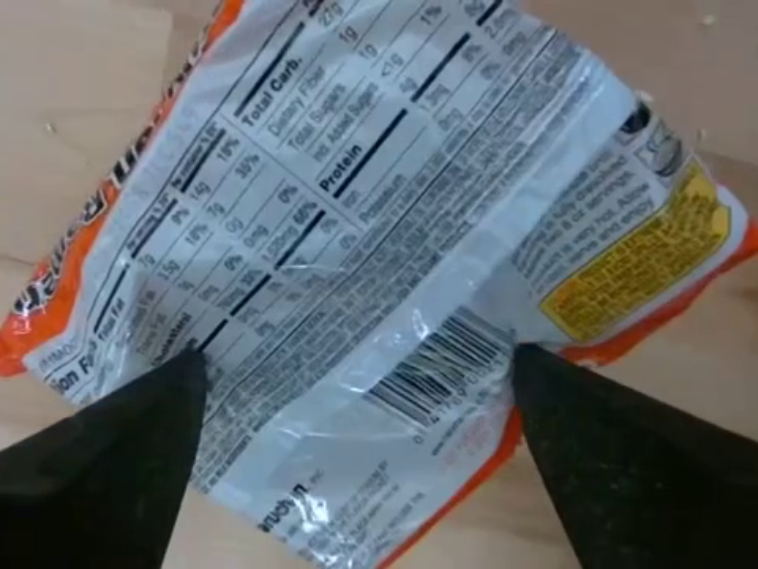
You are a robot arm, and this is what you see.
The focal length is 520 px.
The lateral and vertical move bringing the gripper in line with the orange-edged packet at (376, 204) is 0.1 cm right and 3.7 cm up.
